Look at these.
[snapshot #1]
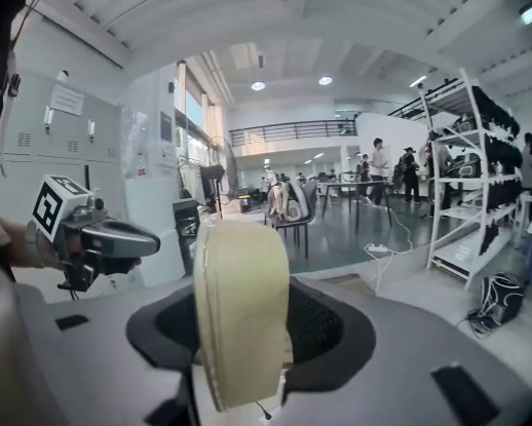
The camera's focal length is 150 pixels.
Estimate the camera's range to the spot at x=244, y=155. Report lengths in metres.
5.74
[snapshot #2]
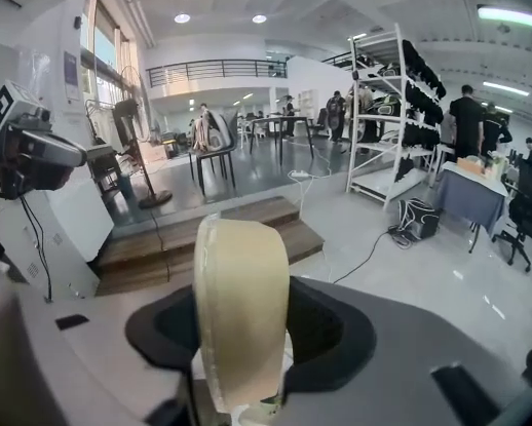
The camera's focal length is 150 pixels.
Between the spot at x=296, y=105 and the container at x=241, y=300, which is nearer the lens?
container at x=241, y=300
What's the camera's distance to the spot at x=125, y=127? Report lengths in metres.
1.75
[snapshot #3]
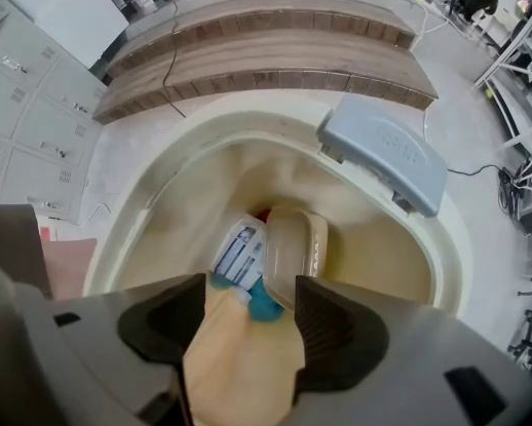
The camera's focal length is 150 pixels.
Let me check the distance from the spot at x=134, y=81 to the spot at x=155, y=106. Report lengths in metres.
0.25
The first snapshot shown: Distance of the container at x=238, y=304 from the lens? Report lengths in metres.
0.08
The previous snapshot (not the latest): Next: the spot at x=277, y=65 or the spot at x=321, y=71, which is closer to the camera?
spot at x=321, y=71
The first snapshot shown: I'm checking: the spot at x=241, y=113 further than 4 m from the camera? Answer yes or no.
yes
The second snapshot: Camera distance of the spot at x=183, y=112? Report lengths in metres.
4.37
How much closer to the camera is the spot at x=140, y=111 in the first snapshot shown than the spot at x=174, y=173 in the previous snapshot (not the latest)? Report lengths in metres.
1.15
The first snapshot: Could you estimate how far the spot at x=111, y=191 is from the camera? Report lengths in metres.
0.73
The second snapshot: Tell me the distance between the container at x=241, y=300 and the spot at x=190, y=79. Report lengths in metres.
6.59
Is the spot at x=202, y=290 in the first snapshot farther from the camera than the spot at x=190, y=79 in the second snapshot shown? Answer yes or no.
no
